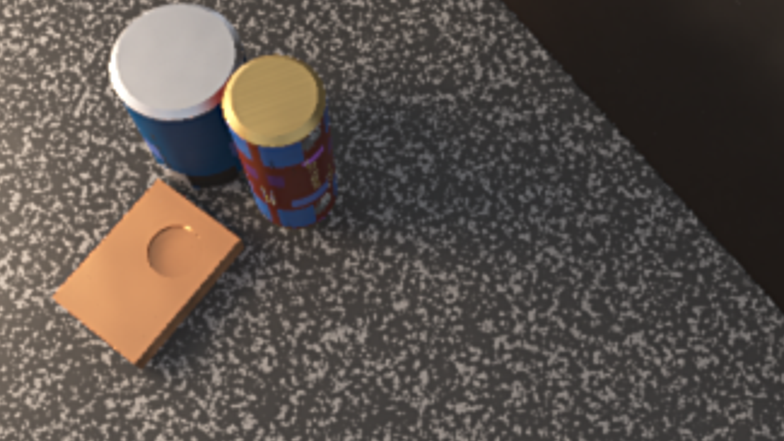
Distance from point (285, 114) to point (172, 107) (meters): 0.07
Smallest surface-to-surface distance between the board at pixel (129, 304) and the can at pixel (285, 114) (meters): 0.02
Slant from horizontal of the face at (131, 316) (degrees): 0
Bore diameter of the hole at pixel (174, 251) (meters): 0.03
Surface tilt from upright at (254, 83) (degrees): 89
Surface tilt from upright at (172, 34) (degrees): 90
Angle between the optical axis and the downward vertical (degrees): 20
